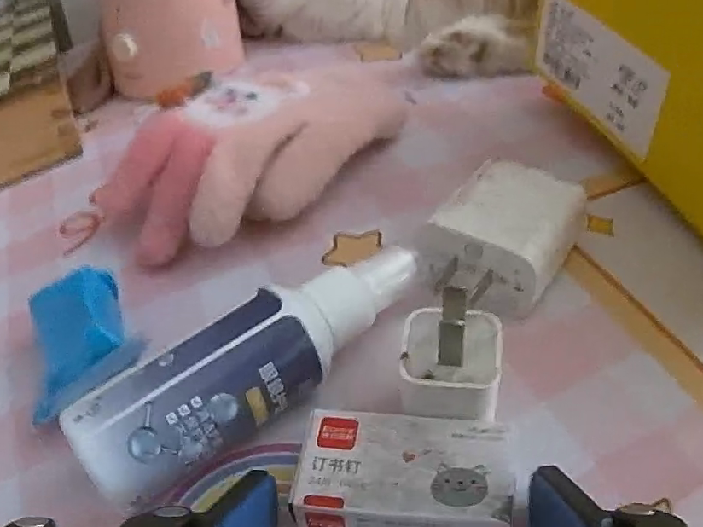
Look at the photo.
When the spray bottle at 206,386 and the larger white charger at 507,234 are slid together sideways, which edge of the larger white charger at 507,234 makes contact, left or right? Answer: left
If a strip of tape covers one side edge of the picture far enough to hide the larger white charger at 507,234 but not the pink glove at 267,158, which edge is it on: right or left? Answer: right
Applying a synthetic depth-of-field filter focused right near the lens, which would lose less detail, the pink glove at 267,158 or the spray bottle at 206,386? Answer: the spray bottle
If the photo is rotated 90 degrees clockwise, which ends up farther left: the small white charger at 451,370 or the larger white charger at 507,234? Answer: the small white charger
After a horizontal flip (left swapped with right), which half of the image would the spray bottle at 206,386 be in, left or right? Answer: right
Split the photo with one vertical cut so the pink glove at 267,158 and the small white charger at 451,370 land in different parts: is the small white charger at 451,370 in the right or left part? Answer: right
